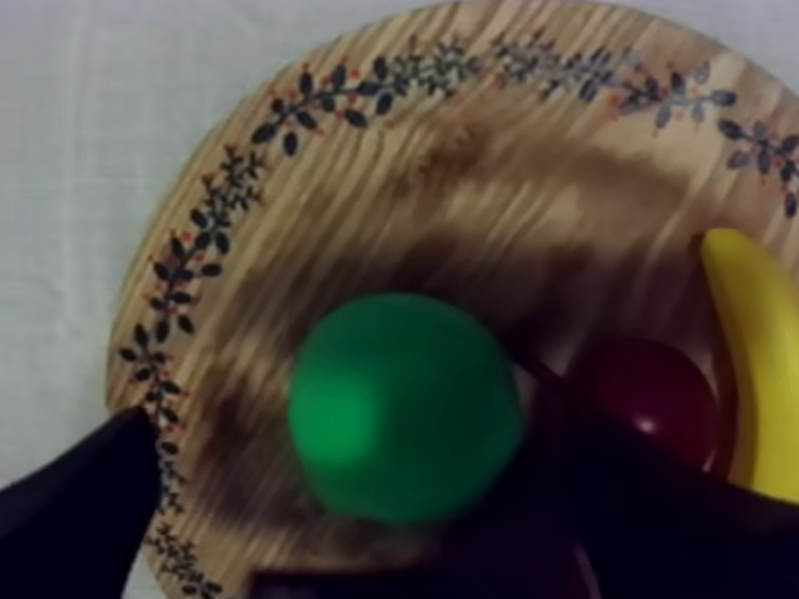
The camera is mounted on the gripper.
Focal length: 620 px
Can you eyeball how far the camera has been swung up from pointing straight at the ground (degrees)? 12°
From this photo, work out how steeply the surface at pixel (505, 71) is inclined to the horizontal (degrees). 5°
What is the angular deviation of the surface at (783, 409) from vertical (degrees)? 69°
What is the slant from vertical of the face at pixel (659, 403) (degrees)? 71°
